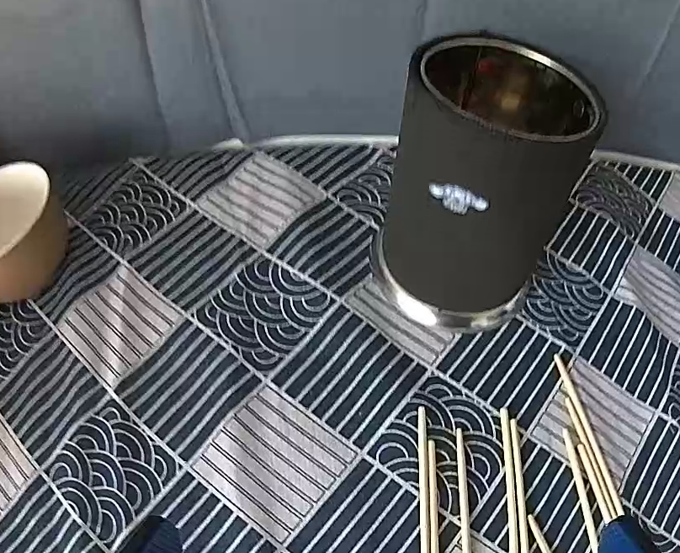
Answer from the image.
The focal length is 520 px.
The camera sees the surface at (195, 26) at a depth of 30.9 centimetres.
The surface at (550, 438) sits 30.6 centimetres from the camera.
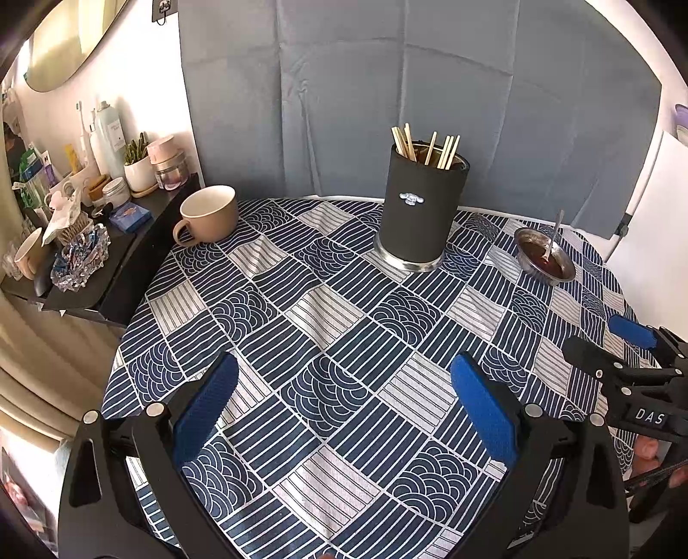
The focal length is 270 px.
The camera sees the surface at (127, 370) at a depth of 24.0 centimetres.
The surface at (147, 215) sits 34.1 centimetres from the camera.
